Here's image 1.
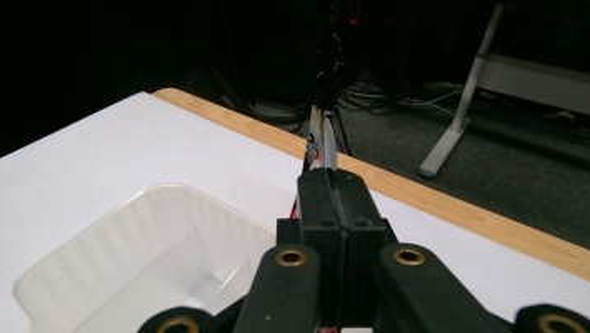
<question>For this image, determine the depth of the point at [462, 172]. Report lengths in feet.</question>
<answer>about 5 ft</answer>
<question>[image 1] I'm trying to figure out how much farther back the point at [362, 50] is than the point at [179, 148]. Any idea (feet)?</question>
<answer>about 5 ft</answer>
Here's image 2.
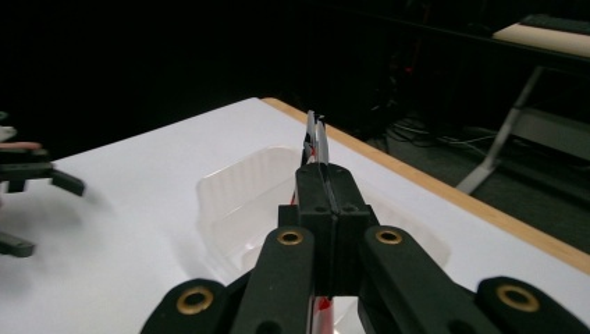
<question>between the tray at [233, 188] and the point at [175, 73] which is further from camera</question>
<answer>the point at [175, 73]</answer>
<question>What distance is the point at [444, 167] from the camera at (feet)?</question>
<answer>about 6 ft</answer>
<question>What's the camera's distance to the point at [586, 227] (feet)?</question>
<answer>about 4 ft</answer>
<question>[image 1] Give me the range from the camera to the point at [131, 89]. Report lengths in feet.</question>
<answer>about 4 ft</answer>
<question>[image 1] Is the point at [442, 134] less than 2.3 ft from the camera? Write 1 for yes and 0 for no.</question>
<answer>0</answer>
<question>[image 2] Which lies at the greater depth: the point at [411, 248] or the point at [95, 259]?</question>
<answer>the point at [95, 259]</answer>
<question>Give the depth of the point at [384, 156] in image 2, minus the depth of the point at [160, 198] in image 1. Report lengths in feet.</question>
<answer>1 ft</answer>
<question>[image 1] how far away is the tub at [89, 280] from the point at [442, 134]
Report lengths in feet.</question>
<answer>about 6 ft</answer>
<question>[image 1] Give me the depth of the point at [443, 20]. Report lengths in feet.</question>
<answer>about 6 ft</answer>
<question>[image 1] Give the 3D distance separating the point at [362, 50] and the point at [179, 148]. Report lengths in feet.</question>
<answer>about 6 ft</answer>
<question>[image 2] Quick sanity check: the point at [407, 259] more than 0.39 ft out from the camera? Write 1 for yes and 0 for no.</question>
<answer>0</answer>
